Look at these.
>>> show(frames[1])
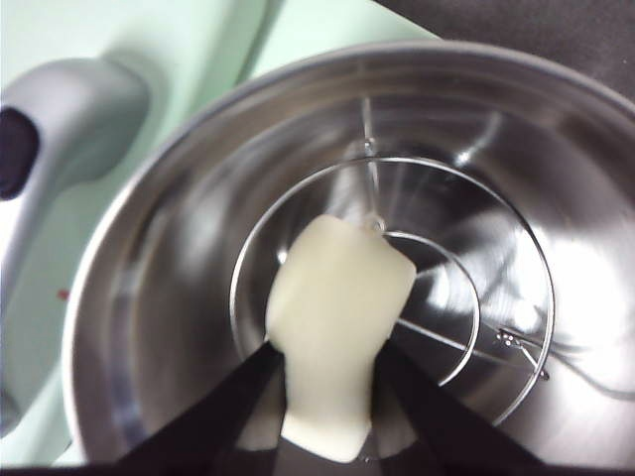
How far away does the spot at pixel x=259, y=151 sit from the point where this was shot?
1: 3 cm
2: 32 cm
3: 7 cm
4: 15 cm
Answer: 4
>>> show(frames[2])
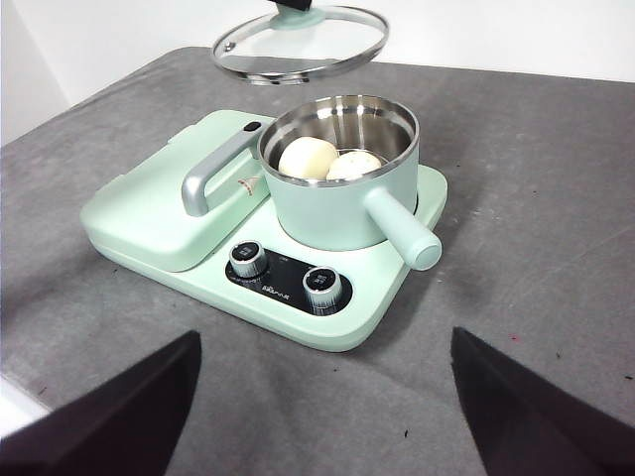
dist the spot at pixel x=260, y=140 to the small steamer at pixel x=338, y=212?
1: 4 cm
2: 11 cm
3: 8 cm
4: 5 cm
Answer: 2
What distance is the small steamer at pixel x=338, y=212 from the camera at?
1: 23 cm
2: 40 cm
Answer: 2
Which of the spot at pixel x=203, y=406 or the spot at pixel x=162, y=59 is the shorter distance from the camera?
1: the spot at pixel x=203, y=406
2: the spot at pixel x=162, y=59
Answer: 1
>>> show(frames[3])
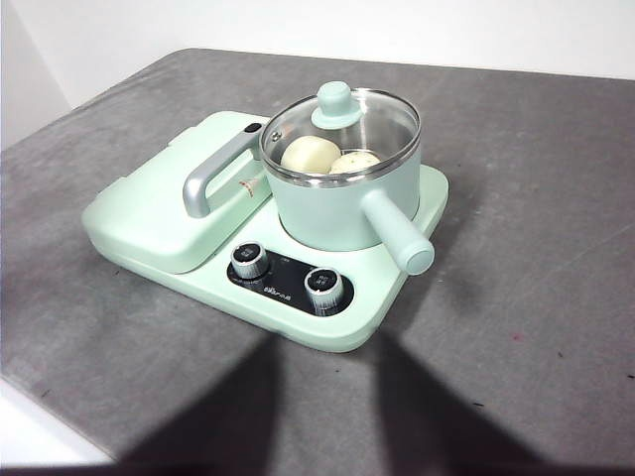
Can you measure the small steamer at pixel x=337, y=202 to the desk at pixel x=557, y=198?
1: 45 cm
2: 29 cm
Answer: 2
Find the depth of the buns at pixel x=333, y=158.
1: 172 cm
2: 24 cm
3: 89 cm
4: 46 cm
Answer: 4
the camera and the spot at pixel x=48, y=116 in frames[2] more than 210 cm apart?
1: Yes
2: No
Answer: 2
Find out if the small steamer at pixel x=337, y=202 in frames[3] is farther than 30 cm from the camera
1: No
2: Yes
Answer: 2
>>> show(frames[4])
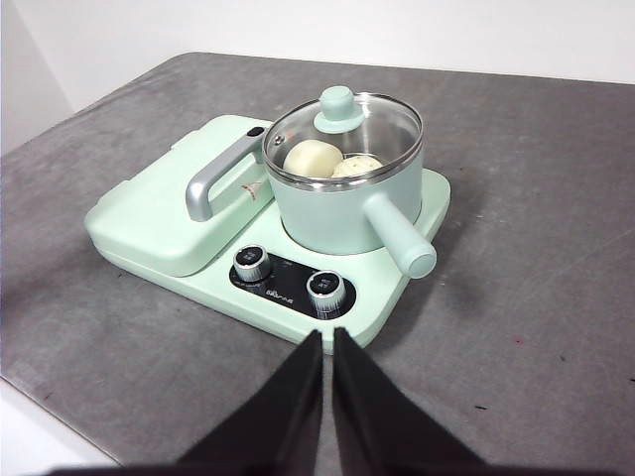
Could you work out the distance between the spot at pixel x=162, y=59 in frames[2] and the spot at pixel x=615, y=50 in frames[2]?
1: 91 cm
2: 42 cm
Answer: 1
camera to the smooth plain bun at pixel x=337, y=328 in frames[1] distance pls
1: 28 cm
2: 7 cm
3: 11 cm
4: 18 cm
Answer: 3
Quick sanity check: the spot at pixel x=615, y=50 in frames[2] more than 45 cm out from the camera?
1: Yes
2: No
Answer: 1
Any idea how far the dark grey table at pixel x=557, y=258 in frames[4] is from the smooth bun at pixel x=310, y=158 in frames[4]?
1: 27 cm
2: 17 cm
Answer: 1
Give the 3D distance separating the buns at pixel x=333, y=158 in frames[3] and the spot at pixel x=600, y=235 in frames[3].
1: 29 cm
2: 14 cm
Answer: 1
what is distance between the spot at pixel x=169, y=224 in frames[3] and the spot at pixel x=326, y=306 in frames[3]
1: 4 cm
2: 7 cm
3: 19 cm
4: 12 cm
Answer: 3
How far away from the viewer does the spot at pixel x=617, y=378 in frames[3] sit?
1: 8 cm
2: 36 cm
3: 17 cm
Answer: 2
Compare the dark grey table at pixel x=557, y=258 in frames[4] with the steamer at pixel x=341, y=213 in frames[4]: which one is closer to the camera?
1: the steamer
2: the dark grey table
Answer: 1
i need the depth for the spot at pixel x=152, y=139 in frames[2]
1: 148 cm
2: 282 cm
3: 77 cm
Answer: 3
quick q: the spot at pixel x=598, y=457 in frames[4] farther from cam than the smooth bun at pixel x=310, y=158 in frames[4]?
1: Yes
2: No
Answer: 2
